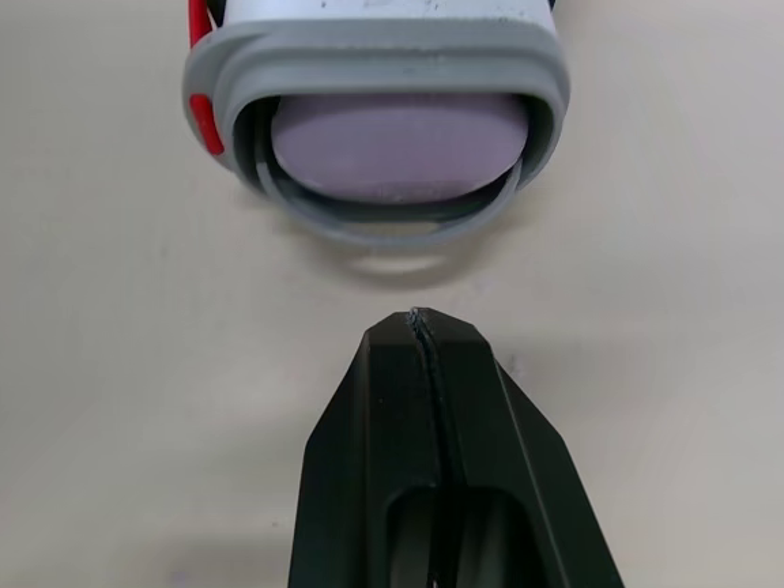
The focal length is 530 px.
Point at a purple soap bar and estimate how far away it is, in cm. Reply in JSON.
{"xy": [399, 144], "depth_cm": 8.4}
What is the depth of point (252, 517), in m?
0.10
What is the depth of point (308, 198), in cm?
9.8
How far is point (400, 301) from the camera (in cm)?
11.3
